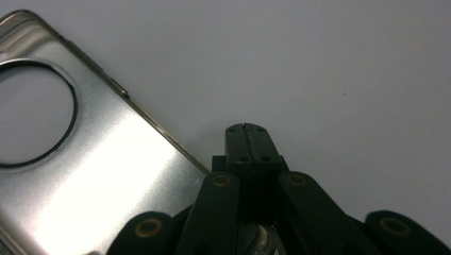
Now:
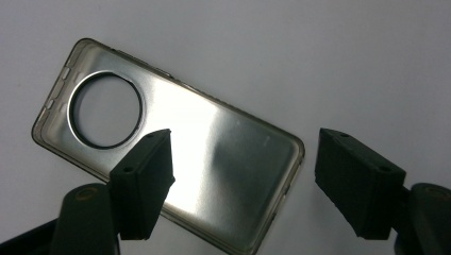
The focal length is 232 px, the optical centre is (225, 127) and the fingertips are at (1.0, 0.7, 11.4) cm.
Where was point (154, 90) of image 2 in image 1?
[100, 107]
